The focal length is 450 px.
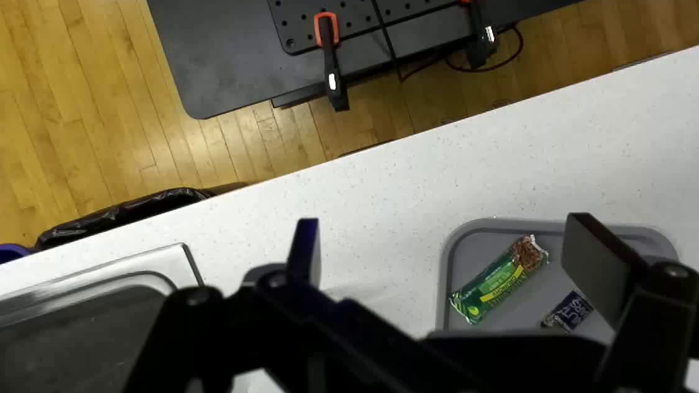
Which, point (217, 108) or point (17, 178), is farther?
point (17, 178)

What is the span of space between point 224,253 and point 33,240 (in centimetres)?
129.6

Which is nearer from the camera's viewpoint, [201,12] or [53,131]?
[201,12]

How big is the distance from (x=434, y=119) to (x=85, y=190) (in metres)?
1.170

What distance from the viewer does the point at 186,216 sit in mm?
600

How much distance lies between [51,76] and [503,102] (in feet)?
4.768

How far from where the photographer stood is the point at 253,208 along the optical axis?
59.6 centimetres

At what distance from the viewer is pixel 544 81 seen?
143.2 centimetres

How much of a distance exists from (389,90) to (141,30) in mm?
813

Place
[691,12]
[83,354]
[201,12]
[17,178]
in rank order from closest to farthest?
[201,12], [83,354], [691,12], [17,178]

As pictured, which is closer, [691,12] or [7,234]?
[691,12]

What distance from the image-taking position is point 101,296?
0.628 meters

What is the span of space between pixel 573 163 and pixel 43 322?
813 millimetres

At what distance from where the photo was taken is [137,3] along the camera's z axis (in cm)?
142.6

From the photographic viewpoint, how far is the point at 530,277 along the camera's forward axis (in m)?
0.596

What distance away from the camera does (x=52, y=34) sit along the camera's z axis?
1443 mm

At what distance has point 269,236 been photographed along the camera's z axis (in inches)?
23.65

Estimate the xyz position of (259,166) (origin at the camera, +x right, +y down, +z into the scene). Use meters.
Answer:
(-0.295, -0.099, 1.493)

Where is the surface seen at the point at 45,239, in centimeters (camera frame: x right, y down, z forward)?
(-64.0, 9.1, 97.0)

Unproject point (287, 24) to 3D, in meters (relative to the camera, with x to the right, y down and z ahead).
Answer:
(-0.077, -0.217, 0.566)

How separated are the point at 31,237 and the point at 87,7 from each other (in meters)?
0.779

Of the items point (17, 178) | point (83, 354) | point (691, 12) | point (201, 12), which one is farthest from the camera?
point (17, 178)

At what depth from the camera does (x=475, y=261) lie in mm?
594
